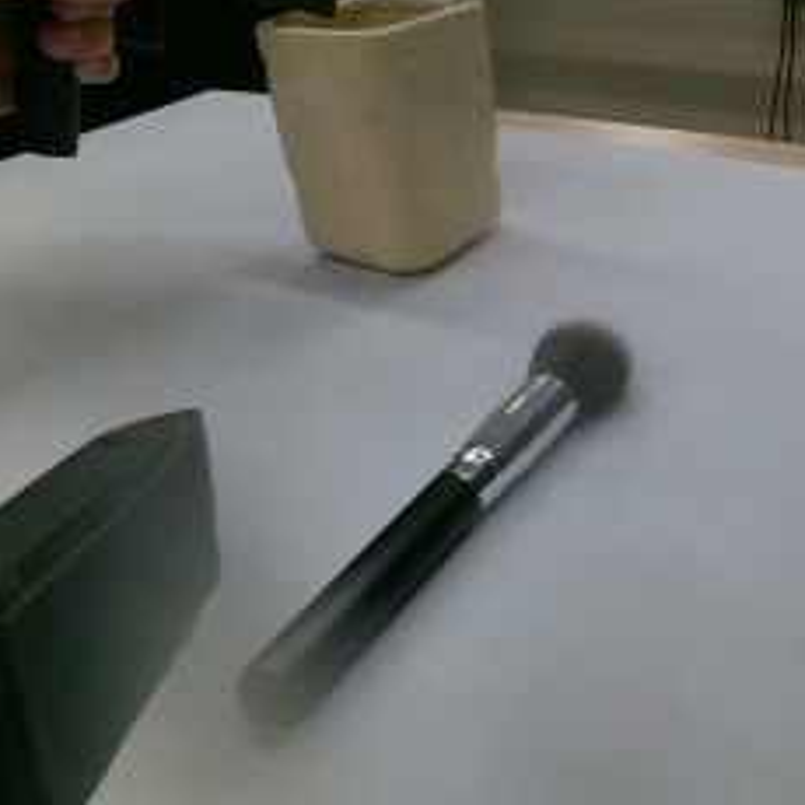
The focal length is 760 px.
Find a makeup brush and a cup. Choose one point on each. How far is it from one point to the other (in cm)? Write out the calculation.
Makeup brush: at (572, 386), depth ≈ 25.3 cm
Cup: at (376, 71), depth ≈ 29.9 cm
Offset across the image ≈ 14.4 cm
Depth offset = 29.9 − 25.3 = 4.6 cm
Total distance = √(offset across the image² + depth offset²) = √(14.4² + 4.6²) = 15.1 cm
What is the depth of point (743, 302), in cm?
31.7
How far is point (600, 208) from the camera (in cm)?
40.6
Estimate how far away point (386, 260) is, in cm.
35.0
